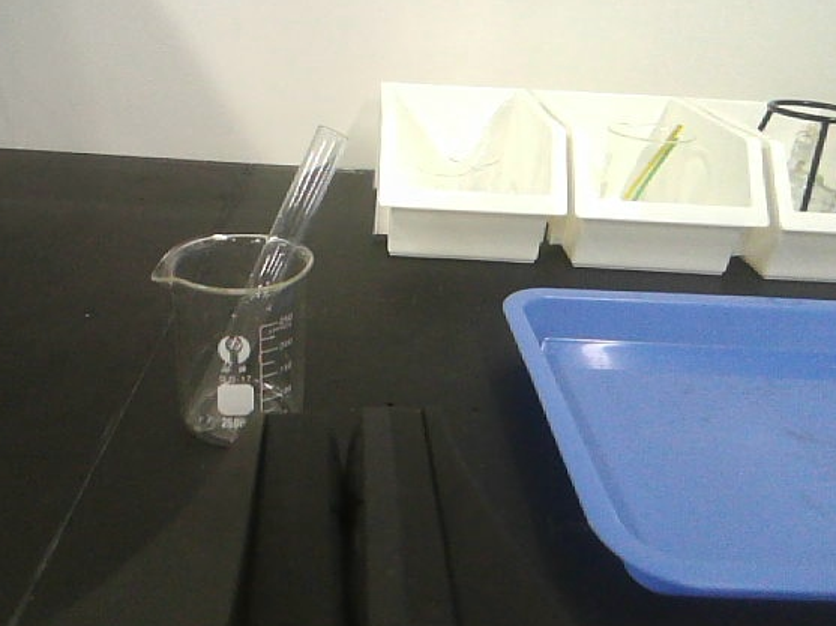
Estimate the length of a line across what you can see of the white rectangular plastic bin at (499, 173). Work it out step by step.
Actual size ≈ 15.3 cm
Opposite edges: (379, 168), (566, 177)
Size in the image = √((566 − 379)² + (177 − 168)²) = 187 px
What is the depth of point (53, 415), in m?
0.418
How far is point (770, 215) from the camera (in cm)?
60.0
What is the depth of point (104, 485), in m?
0.369
